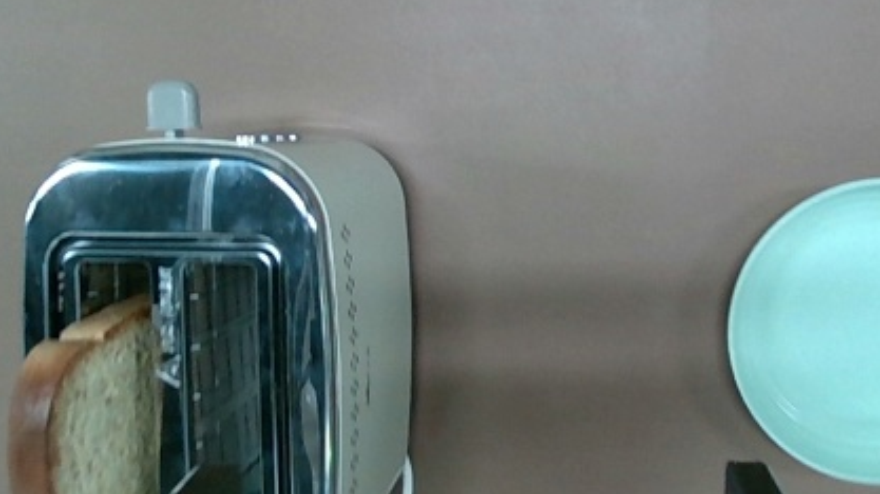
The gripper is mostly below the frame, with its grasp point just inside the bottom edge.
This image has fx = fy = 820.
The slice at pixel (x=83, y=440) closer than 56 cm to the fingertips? yes
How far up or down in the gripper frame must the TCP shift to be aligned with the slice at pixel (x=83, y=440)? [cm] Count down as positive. 7.6
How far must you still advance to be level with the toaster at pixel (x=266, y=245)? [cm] 21.6
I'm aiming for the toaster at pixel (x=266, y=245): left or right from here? left
